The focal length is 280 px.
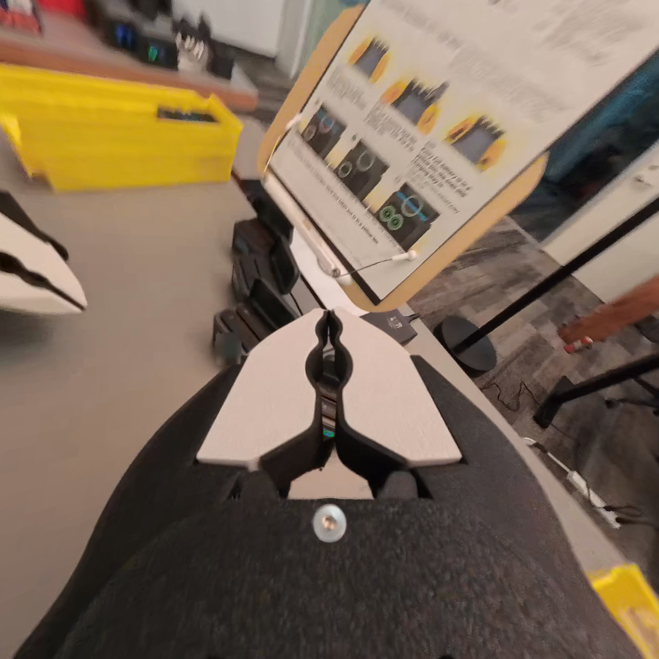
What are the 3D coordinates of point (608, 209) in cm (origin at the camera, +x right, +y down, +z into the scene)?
(272.4, -116.9, 270.1)

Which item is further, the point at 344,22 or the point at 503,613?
the point at 344,22

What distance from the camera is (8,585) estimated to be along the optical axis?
0.190m

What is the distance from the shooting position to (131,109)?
1.436 feet

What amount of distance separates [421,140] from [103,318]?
403mm

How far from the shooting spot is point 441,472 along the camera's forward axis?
2.42 inches

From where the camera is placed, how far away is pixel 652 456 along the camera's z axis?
5.544ft

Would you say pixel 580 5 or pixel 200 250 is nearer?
pixel 580 5

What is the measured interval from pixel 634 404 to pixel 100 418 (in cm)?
292.7

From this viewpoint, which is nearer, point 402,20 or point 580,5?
point 580,5

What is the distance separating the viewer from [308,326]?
0.112m

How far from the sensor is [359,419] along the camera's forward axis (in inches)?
2.88

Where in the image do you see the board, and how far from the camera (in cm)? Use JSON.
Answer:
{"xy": [410, 149], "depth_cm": 30.2}

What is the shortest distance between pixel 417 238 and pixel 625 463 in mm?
2199

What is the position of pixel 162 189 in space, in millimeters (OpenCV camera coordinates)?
(-283, -238, 469)

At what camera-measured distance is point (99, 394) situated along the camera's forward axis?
0.272 metres

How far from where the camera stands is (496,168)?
0.259m

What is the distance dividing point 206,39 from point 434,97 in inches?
26.18

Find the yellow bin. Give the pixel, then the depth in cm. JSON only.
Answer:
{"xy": [117, 135], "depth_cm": 37.6}
